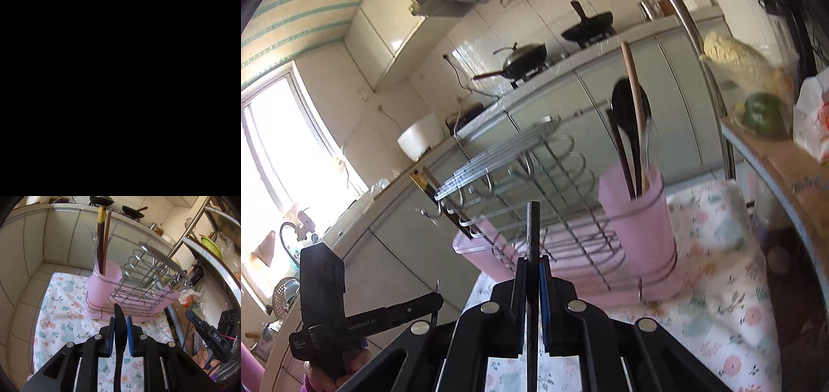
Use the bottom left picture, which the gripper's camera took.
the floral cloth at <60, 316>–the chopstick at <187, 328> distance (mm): 361
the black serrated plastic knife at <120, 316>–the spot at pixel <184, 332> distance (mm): 470
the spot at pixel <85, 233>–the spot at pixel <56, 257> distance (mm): 480
